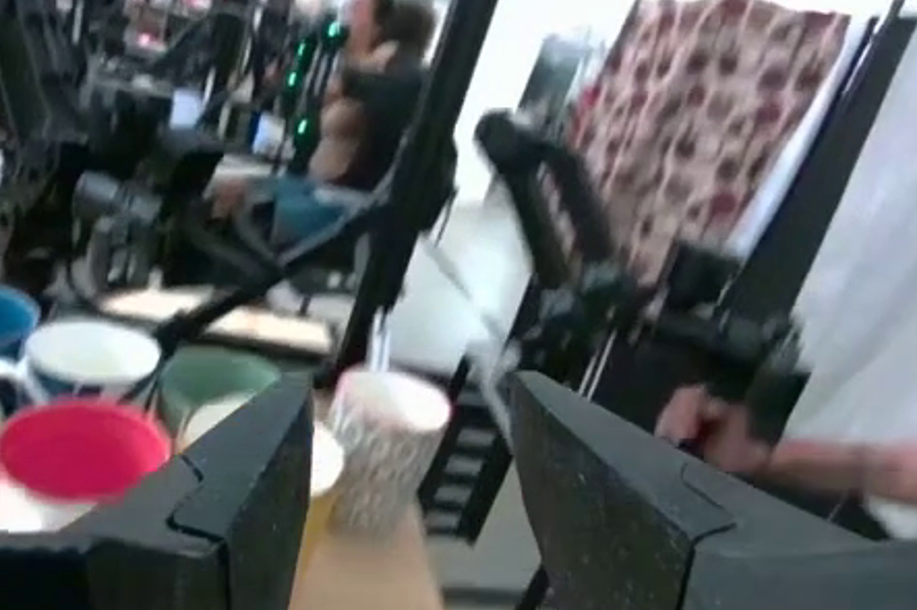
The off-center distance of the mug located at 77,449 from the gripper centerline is 16.7 centimeters to the left.
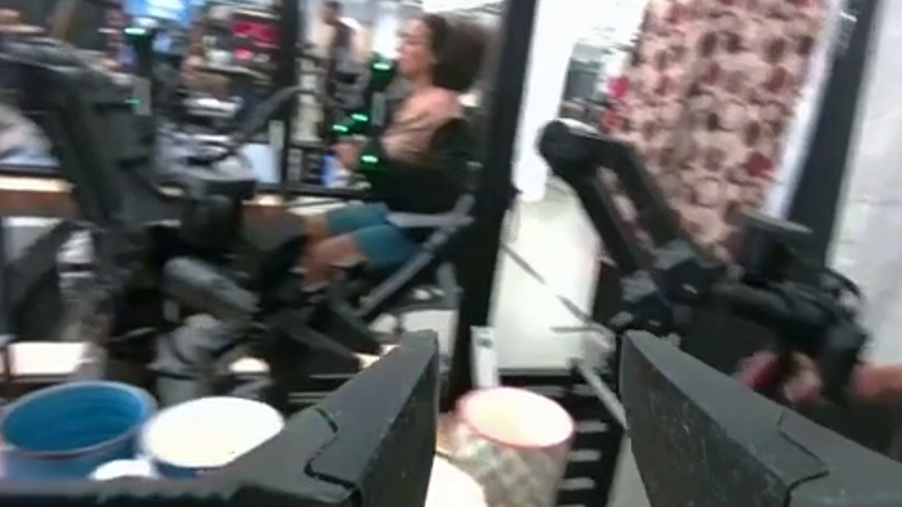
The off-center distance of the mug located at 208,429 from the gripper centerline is 18.5 centimeters to the left.
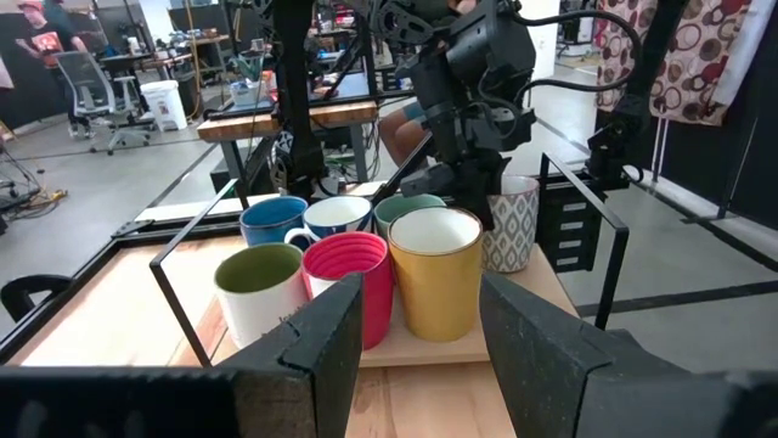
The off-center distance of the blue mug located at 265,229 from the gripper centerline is 16.0 centimeters to the left.
